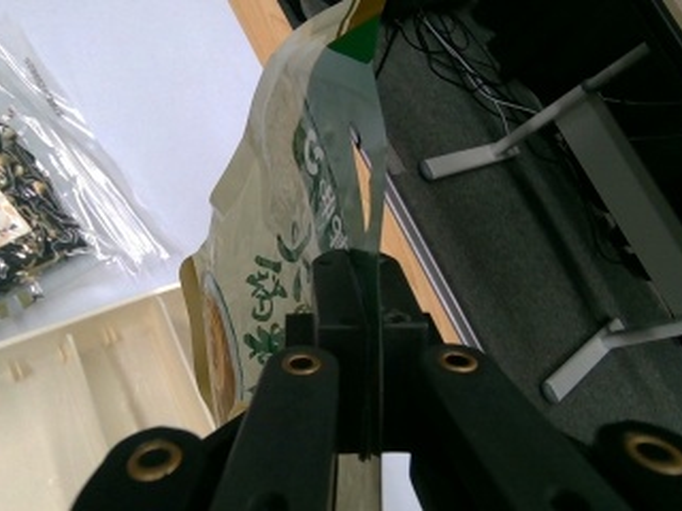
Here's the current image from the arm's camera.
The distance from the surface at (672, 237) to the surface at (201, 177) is 152.2 cm.
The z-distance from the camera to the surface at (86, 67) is 33.4 cm.
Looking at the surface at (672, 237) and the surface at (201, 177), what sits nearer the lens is the surface at (201, 177).
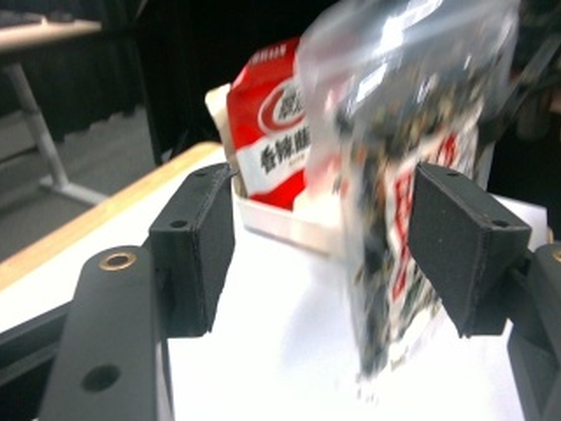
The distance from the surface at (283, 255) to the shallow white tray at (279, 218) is 4.3 cm.
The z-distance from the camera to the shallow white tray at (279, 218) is 43.2 cm.
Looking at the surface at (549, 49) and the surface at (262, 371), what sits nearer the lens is the surface at (549, 49).
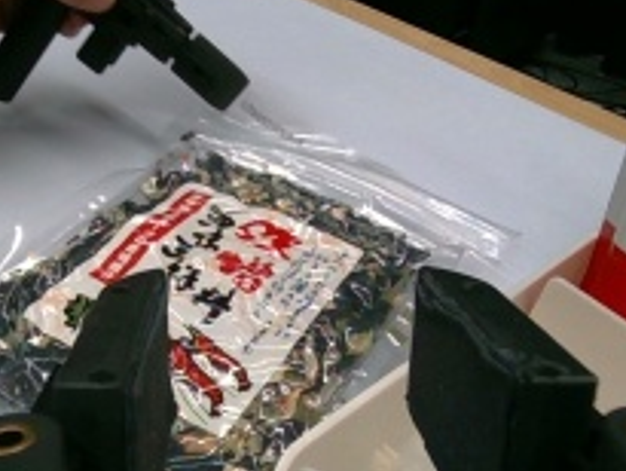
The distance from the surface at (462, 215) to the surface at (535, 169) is 7.6 cm.
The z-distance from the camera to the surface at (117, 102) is 42.3 cm.
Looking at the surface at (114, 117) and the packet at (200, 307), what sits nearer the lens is the packet at (200, 307).
